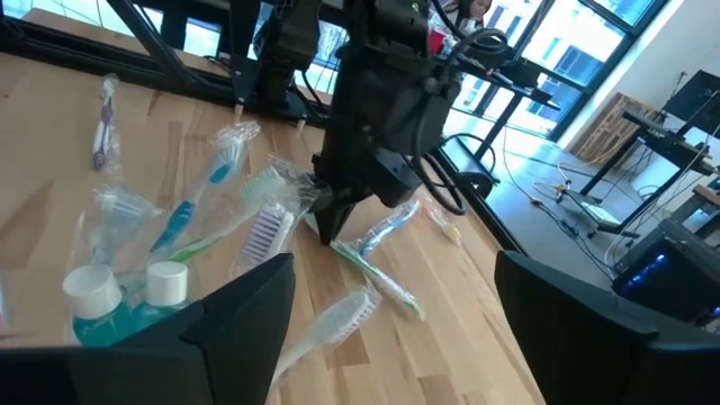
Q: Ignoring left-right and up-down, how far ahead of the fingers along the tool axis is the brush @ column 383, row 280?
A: 26.4 cm forward.
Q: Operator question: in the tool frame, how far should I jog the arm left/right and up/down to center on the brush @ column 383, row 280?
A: 0.8 cm right, then 17.5 cm down.
